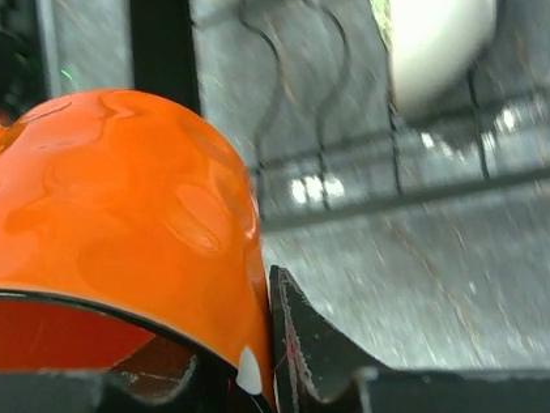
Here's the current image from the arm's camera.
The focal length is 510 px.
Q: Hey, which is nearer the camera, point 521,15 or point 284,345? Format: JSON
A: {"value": "point 284,345"}
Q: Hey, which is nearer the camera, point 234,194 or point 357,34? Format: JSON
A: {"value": "point 234,194"}
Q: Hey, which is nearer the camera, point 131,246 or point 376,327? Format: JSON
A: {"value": "point 131,246"}
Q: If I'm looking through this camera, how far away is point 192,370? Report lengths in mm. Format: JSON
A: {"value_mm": 77}
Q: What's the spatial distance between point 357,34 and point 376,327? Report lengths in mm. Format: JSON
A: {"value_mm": 149}
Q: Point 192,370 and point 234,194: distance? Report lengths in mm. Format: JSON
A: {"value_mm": 53}
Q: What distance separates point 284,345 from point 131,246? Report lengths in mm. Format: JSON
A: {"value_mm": 32}
